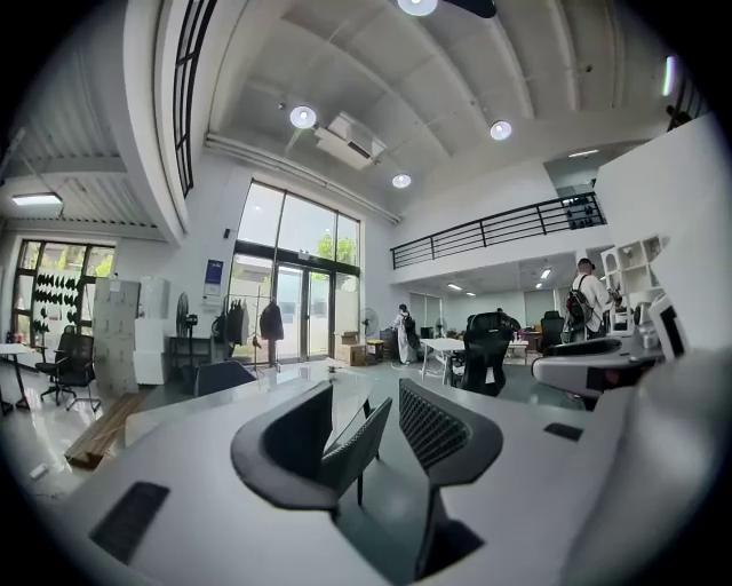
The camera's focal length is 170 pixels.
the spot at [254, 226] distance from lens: 3.55 m
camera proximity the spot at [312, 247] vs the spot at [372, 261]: The spot at [312, 247]
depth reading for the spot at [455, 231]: 4.60 m
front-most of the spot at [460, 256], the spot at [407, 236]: The spot at [460, 256]
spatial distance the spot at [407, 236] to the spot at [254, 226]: 4.80 m
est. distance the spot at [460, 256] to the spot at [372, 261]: 2.76 m
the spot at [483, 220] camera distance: 3.91 m
